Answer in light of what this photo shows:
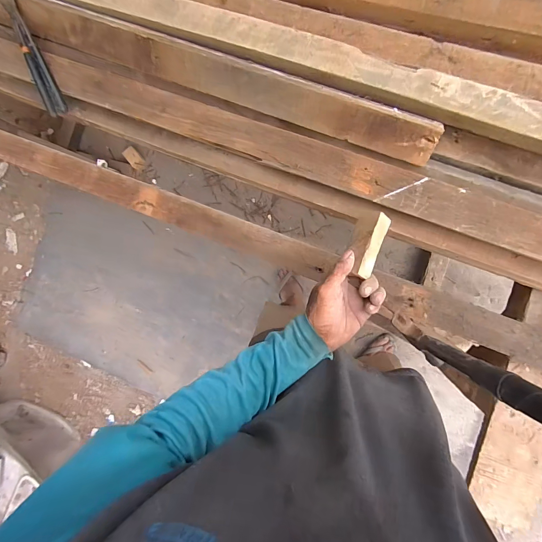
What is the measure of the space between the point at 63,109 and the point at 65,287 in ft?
3.800

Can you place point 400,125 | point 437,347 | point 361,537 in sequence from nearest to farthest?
point 361,537
point 437,347
point 400,125

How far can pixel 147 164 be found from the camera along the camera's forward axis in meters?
1.416

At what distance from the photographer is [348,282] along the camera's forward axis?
0.441m

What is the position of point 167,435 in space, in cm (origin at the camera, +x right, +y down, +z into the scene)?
(-10.6, 17.0, 34.0)

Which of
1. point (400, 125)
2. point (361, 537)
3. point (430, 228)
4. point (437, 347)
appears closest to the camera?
point (361, 537)

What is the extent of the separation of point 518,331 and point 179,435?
505 millimetres

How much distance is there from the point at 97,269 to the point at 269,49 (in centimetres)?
132.3

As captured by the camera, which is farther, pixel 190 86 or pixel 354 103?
pixel 190 86

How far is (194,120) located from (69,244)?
129.2 centimetres

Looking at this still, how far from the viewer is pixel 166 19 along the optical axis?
20.75 inches

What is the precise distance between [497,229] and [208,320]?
3.810ft

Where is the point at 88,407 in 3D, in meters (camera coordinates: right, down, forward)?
(-0.825, 0.619, 1.513)

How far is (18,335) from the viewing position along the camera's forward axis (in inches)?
61.79

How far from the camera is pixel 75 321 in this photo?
5.040ft

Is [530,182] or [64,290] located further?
[64,290]

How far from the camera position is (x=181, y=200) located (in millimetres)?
590

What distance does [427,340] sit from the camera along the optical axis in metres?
0.408

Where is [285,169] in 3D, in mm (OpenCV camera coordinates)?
(25, -166, 512)

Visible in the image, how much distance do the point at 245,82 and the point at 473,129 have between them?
0.348 m

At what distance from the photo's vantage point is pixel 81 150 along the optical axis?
4.823 ft

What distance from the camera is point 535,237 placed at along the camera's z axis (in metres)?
0.432
